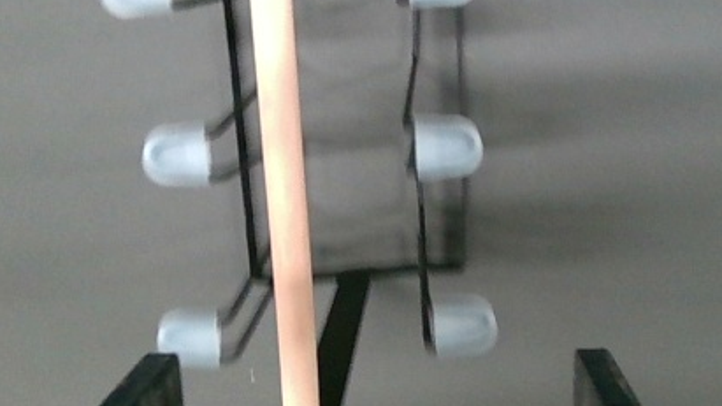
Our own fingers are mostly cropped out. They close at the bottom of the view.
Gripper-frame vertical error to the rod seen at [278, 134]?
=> up: 5.8 cm
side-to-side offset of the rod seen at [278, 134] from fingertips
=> left: 3.8 cm
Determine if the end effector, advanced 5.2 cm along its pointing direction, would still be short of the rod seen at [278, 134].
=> yep
